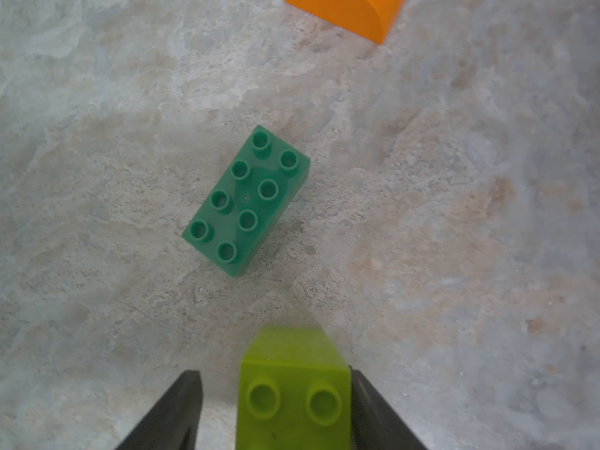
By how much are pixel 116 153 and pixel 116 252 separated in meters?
0.052

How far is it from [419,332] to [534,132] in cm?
10.6

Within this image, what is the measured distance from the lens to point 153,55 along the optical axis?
142 millimetres

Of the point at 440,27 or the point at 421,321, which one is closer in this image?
the point at 421,321

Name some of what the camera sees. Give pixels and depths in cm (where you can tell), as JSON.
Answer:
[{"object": "dark green brick", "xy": [246, 201], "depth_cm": 10.9}, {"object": "orange brick", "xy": [351, 14]}]

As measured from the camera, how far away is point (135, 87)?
139 millimetres

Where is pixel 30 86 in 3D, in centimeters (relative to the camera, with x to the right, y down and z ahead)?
(-16.0, -7.8, 13.6)

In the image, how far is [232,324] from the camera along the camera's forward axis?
120mm

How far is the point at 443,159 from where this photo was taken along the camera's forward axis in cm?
13.5

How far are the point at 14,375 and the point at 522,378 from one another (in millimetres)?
249

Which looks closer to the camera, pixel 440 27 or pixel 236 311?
pixel 236 311

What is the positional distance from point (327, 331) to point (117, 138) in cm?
15.0

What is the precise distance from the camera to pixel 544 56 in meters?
0.143

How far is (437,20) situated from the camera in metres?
0.148

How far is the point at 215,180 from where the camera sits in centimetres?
13.2

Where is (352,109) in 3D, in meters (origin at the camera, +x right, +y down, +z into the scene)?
(0.026, -0.057, 0.139)

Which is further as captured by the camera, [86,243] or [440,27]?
[440,27]

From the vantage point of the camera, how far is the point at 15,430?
0.108m
